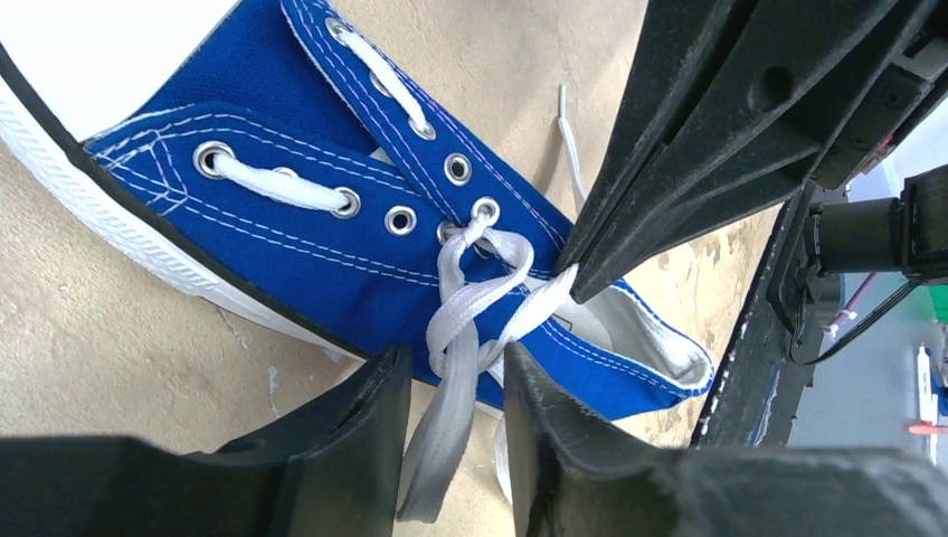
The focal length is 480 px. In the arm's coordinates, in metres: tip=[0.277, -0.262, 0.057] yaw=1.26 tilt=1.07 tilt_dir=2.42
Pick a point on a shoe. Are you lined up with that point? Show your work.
Shoe: pixel (280, 247)
Spot straight below the gripper: (456, 354)
Gap right in the picture ≈ -0.050 m
Gap up in the picture ≈ 0.030 m
Picture right, in the arm's axes = (cos(yaw), sin(yaw)) = (cos(1.26), sin(1.26)) = (0.306, 0.952)
Picture up, in the arm's axes = (-sin(yaw), cos(yaw)) = (-0.952, 0.306)
Move = gap right × picture right + gap up × picture up = -0.050 × (0.306, 0.952) + 0.030 × (-0.952, 0.306) = (-0.044, -0.038) m
Goal = tip + move = (0.277, -0.262) + (-0.044, -0.038) = (0.233, -0.300) m
Distance to move = √((-0.044)² + (-0.038)²) = 0.058 m
Lined up (within 0.02 m)? 0.058 ≥ 0.02, so no
